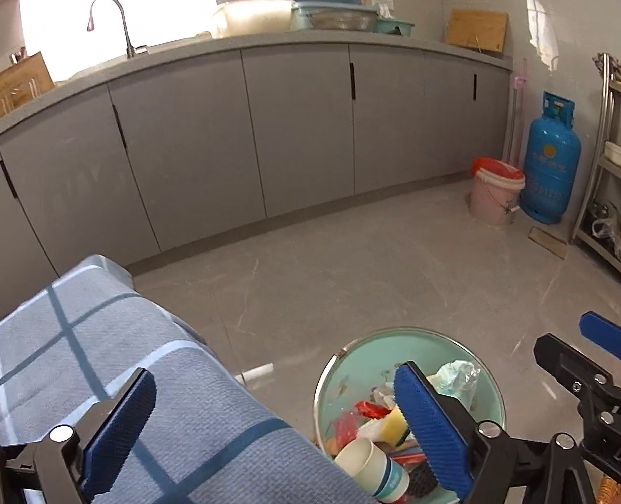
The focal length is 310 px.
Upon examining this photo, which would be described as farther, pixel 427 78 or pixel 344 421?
pixel 427 78

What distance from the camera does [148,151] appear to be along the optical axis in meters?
0.858

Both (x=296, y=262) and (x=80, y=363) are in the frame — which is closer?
(x=80, y=363)

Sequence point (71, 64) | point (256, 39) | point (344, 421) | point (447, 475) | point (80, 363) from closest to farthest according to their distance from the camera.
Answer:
point (447, 475)
point (80, 363)
point (344, 421)
point (256, 39)
point (71, 64)

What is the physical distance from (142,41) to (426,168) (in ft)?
4.907

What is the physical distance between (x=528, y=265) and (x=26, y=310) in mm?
1488

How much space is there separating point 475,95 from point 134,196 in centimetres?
167.8

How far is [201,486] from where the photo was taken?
0.445 ft

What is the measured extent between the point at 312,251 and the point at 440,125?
0.920 meters

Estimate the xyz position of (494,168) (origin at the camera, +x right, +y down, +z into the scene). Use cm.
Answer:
(86.3, -40.3, 122.9)

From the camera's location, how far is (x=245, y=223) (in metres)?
1.172

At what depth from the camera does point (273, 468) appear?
14.8 cm

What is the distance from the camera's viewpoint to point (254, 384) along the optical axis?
2.391ft

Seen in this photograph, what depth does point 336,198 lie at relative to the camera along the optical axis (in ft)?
4.295

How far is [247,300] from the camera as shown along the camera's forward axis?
968 mm

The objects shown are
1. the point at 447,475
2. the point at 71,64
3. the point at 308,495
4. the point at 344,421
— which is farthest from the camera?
the point at 71,64

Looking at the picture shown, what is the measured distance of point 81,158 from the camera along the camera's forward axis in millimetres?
749

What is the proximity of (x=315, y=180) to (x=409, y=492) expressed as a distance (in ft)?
3.598

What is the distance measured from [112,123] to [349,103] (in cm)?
83.6

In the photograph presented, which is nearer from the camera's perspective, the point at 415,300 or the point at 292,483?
the point at 292,483

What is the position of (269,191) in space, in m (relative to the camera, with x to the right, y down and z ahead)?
(-0.152, -0.230, 1.145)

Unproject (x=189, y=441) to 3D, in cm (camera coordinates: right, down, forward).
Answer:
(-7.5, 12.0, 16.0)

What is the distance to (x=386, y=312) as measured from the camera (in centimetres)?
91.1
